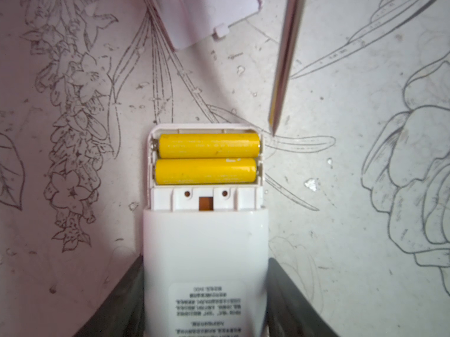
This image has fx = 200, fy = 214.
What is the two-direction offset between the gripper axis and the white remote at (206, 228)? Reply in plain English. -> 1 mm to the right and 27 mm up to line up with the white remote at (206, 228).
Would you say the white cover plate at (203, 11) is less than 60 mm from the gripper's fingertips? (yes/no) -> no
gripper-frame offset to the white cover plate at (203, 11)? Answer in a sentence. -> The TCP reaches the white cover plate at (203, 11) after a tool-frame translation of 1 mm to the right, 103 mm up and 55 mm forward.
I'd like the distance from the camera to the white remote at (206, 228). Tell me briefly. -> 81 mm from the camera.
